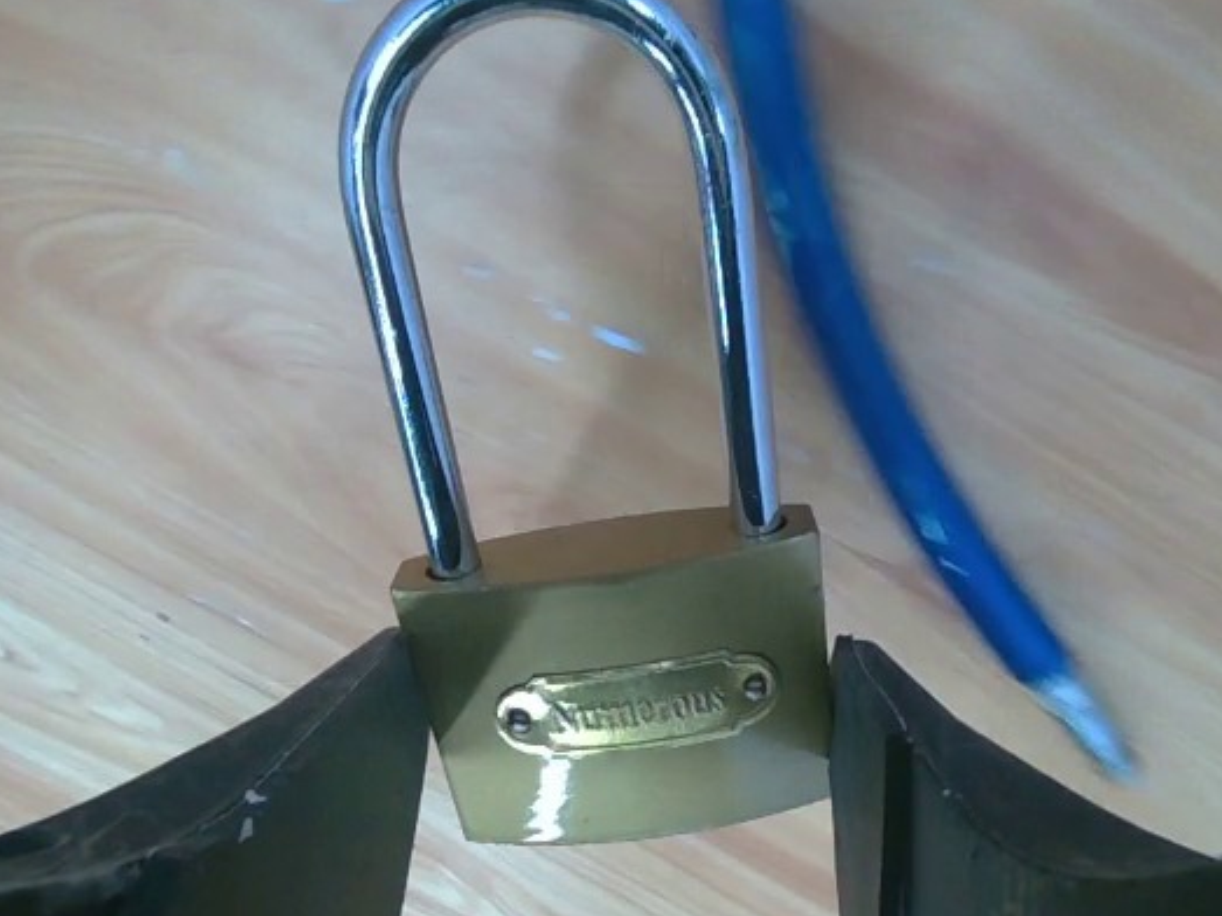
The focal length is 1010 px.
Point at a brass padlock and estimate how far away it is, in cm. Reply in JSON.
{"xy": [618, 643], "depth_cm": 13.3}
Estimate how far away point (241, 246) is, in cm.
17.4
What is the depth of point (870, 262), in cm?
16.8
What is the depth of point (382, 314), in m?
0.121
